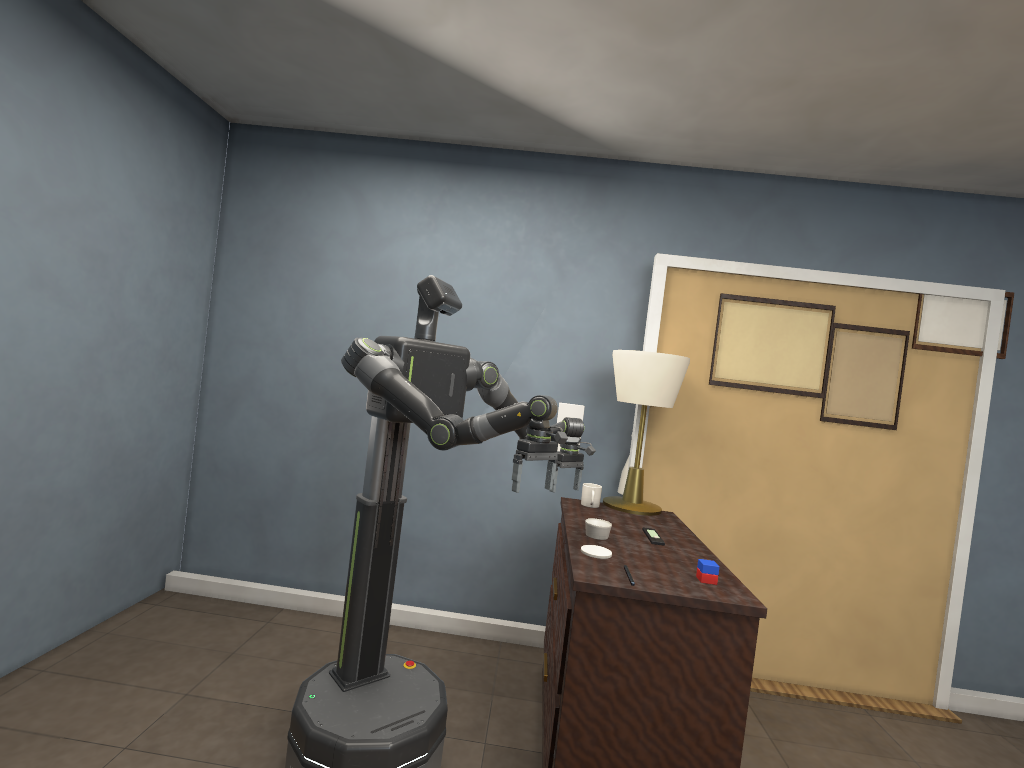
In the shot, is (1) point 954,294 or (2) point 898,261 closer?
(1) point 954,294

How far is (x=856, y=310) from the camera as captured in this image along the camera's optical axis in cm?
258.4

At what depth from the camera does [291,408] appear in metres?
2.925

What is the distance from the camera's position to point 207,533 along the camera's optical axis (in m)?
2.962

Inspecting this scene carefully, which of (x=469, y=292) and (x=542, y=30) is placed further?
(x=469, y=292)

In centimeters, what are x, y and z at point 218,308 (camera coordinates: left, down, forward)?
(168.5, -43.3, 294.6)

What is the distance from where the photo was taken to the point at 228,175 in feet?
9.629

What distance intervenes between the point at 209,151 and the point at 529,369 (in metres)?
2.110

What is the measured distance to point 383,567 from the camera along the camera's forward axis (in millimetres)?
1829

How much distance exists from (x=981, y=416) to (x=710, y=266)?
1515 millimetres

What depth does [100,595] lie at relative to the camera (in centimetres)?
242.9

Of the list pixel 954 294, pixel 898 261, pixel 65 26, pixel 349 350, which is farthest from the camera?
pixel 898 261

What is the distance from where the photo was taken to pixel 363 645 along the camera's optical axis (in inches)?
71.13

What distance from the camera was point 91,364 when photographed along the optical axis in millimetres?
2229

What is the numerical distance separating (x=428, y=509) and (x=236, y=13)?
7.812ft

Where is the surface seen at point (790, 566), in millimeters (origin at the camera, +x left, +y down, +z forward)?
(-1419, 930, 2615)

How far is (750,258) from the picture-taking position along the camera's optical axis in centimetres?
276.3

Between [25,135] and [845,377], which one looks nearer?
[25,135]

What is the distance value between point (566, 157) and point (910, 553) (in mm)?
2711

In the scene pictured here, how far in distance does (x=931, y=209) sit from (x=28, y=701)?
458.4cm

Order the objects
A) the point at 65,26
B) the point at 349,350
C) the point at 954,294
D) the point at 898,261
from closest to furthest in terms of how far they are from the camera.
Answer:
the point at 349,350 → the point at 65,26 → the point at 954,294 → the point at 898,261

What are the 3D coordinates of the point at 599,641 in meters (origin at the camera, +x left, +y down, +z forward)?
(-0.252, 0.741, 1.477)

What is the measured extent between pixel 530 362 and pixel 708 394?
37.21 inches
